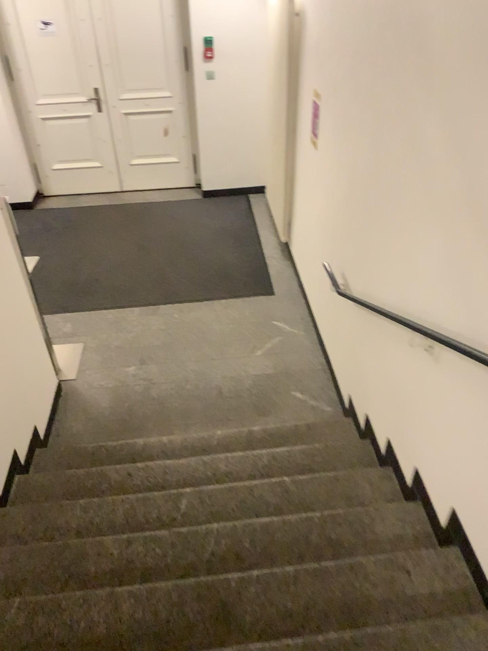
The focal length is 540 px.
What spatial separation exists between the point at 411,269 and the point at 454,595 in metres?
1.19

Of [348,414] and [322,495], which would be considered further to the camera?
[348,414]

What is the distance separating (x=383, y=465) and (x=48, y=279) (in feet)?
11.2

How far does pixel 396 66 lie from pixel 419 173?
0.48 meters

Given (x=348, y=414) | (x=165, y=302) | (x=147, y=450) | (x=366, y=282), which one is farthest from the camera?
(x=165, y=302)

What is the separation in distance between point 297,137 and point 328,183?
1163mm

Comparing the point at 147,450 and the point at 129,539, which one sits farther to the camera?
the point at 147,450

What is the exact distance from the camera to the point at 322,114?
3.21 meters

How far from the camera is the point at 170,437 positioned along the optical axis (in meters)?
3.24

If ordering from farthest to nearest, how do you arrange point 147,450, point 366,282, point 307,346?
1. point 307,346
2. point 147,450
3. point 366,282

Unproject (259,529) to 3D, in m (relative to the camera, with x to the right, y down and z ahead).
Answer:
(0.07, 0.90, 2.30)

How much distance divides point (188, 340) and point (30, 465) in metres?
1.53

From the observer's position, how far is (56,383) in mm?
3787

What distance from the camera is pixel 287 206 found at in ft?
16.0

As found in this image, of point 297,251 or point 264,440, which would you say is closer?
point 264,440

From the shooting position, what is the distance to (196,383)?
12.4 feet

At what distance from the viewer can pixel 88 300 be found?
15.0ft

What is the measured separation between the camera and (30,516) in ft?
8.27

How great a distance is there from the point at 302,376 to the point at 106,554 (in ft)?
6.47

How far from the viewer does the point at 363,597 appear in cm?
183

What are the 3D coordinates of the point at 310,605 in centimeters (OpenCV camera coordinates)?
(23, 97, 182)

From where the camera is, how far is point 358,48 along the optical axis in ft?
8.45

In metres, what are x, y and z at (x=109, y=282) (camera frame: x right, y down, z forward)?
(-1.19, -0.32, 4.81)
